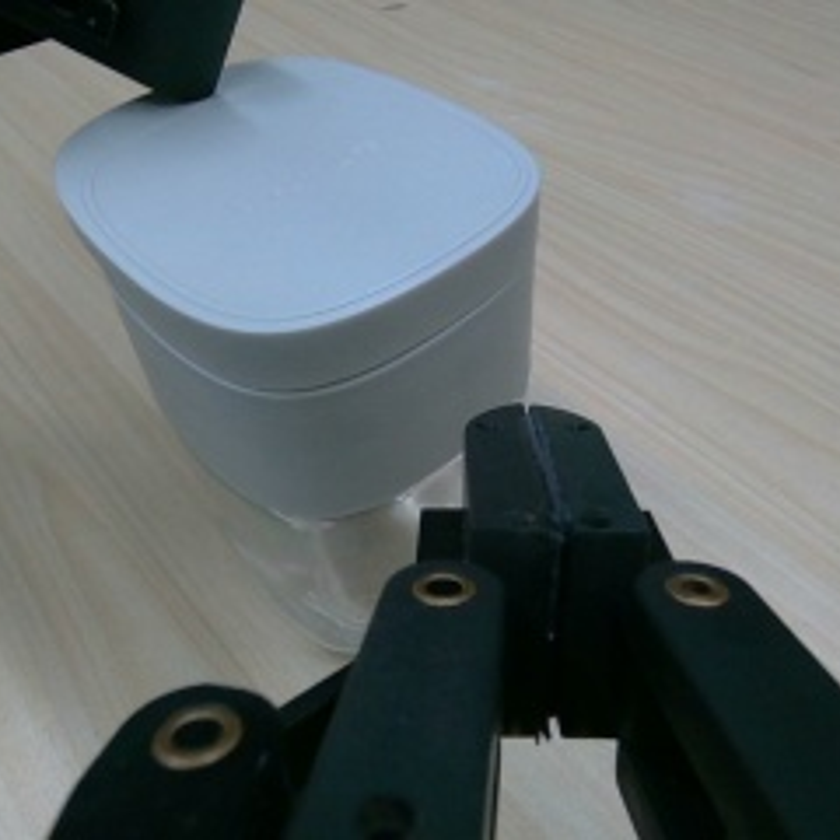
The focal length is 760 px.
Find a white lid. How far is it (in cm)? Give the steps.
Pixel: (285, 204)
Edge pixels: (123, 298), (480, 120)
Size in pixels = √((480 − 123)² + (298 − 120)²) = 399 px
Real size ≈ 7.3 cm
Depth = focal length × real size / size in pixels = 760 × 7.3 / 399 = 13.9 cm
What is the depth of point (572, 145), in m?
0.362
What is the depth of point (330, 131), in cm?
14.5
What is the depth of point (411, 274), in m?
0.118
